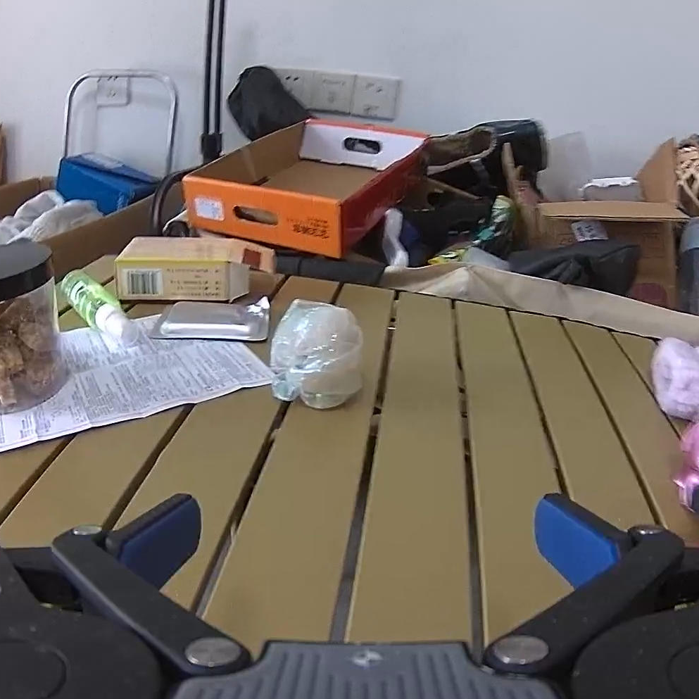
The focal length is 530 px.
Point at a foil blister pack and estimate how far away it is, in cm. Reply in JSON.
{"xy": [210, 321], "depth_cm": 41.8}
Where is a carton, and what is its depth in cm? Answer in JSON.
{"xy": [189, 272], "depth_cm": 45.1}
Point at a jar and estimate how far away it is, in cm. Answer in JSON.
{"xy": [1, 335], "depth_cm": 27.5}
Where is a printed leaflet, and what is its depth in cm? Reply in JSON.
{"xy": [119, 384], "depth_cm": 33.6}
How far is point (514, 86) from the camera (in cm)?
91.8
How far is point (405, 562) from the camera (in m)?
0.239
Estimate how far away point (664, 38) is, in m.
0.809
